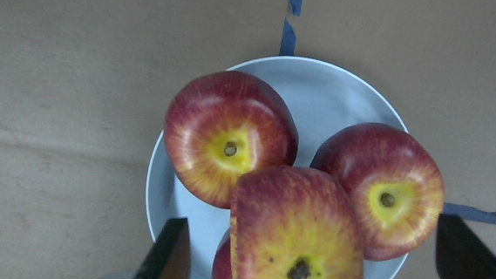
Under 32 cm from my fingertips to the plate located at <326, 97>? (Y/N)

Y

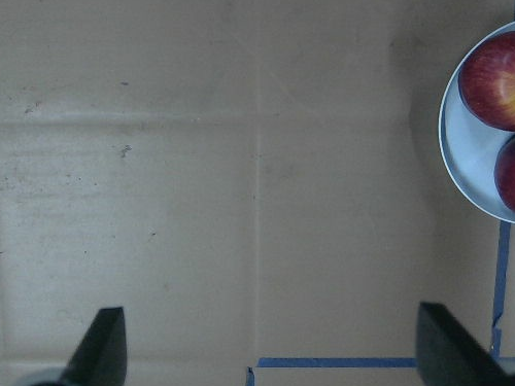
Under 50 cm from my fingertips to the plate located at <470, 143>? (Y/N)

Y

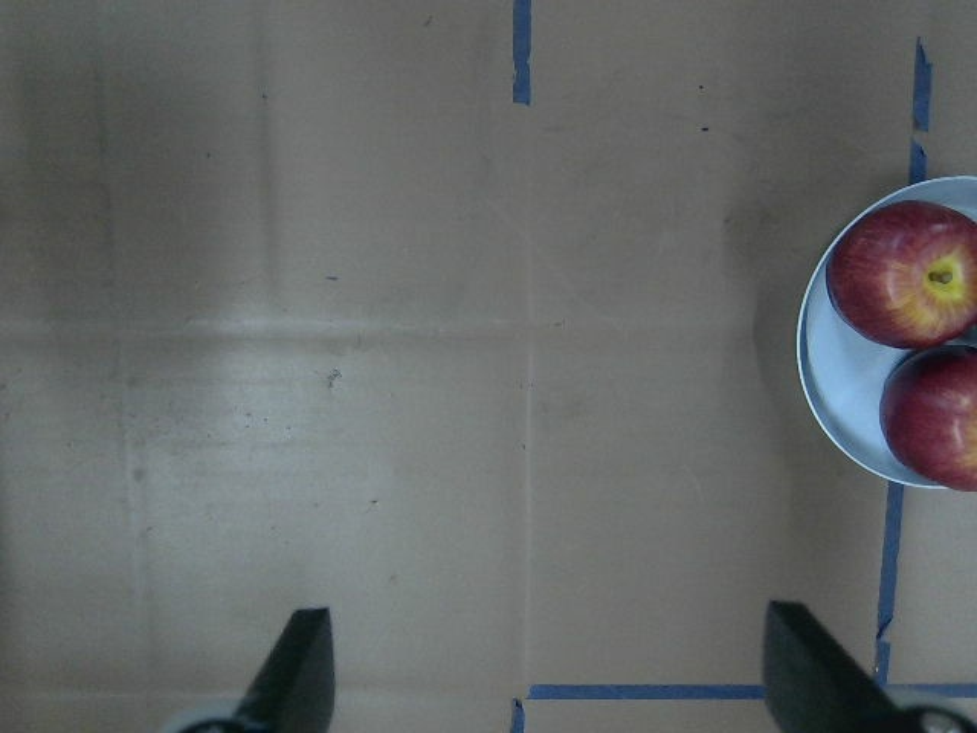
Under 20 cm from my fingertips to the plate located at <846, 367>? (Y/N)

N

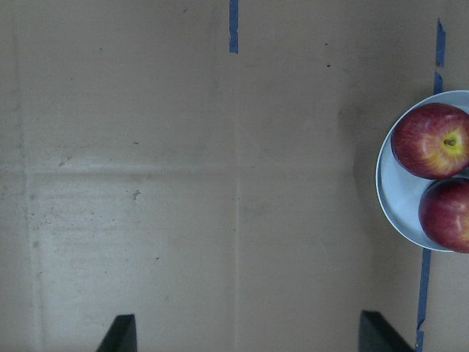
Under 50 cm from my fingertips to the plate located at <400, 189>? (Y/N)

Y

